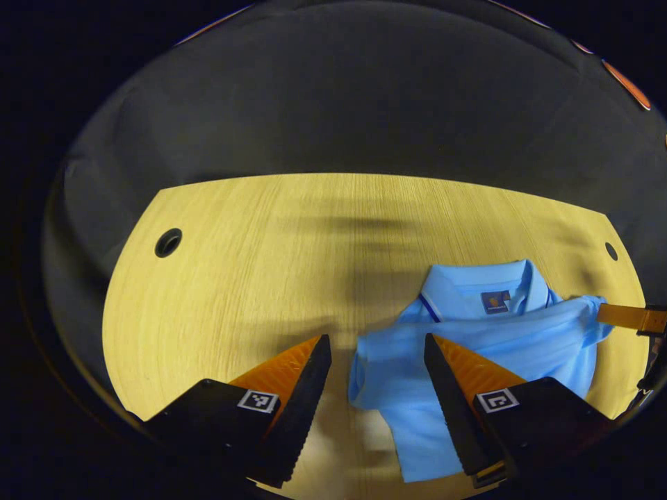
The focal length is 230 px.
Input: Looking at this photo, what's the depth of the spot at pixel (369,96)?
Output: 21.3 cm
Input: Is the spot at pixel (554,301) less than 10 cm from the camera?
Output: nope
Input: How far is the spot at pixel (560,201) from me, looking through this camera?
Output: 29.6 cm
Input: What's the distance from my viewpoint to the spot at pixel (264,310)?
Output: 22.3 cm
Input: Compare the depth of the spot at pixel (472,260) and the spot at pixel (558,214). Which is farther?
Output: the spot at pixel (558,214)
